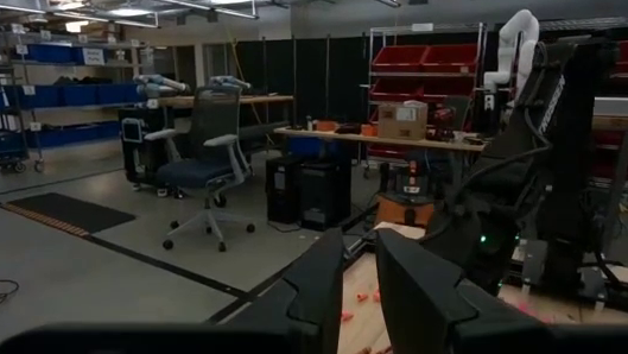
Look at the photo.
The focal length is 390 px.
How far does pixel (430, 81) sit from pixel (198, 120)? (Unit: metres) Answer: 2.16 m
How far does pixel (462, 297) sit from pixel (183, 296)? (Unit: metres) Answer: 2.33 m
How far does pixel (214, 92) sit from pixel (114, 153)? (Unit: metres) Answer: 3.68 m
